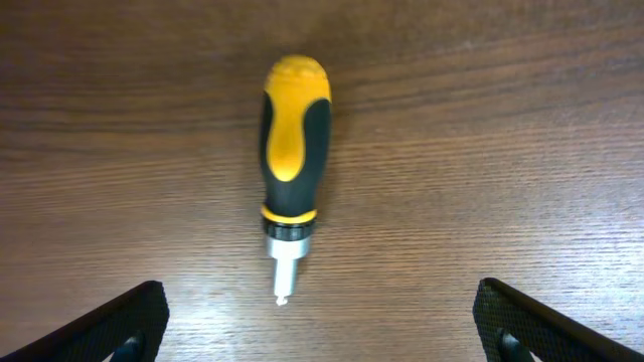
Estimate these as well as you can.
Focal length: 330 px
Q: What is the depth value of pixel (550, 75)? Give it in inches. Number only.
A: 5.3
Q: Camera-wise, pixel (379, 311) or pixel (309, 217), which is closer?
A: pixel (309, 217)
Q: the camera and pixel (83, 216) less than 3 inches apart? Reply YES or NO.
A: NO
